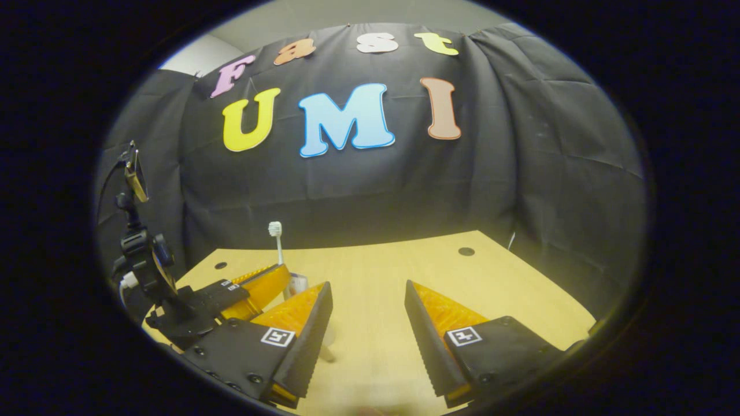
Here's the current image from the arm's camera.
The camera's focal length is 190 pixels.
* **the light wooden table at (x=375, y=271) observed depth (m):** 0.45
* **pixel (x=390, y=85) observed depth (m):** 0.57
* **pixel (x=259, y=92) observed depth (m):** 0.57
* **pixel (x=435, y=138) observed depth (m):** 0.61
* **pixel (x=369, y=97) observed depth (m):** 0.59
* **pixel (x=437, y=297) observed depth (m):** 0.11
